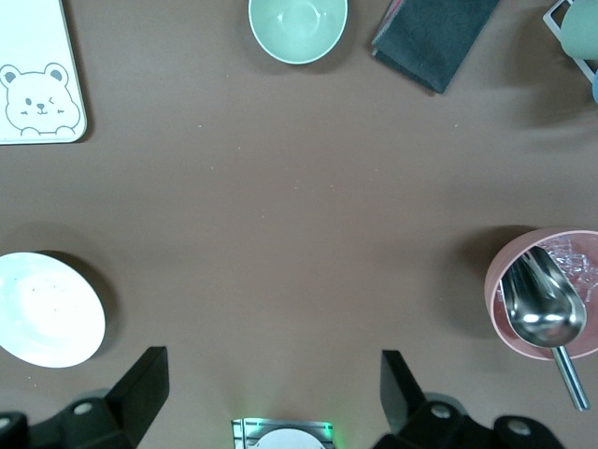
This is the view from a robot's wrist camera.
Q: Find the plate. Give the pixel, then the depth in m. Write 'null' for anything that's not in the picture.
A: [41, 310], 0.650 meters
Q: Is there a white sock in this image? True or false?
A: False.
